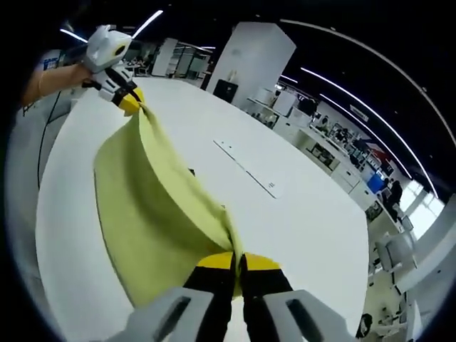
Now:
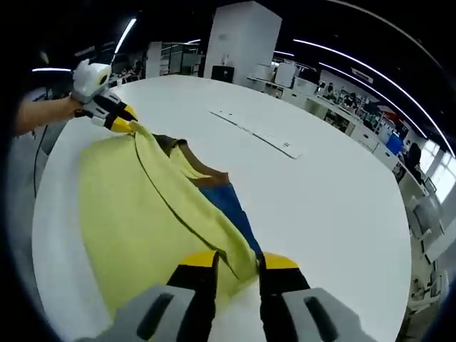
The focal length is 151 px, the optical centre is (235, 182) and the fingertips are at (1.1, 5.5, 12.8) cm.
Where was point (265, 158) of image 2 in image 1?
[253, 196]
